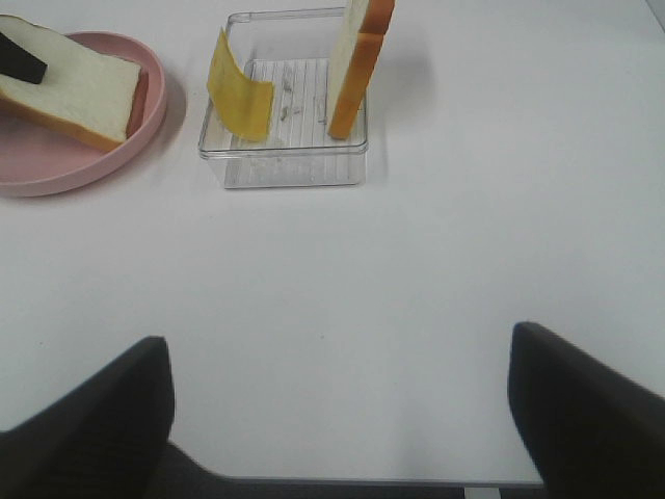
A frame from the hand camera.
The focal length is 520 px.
### How far from the camera would you say the pink plate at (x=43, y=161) is in centimeters?
The depth is 47 centimeters.

### What's the planar correction from the current tool axis to the cheese at (x=241, y=99) in centimeters?
Just 8 centimeters to the left and 1 centimeter up.

### By how much should the gripper move forward to bring its tips level with the cheese at (x=241, y=99) in centimeters?
40 centimeters ahead.

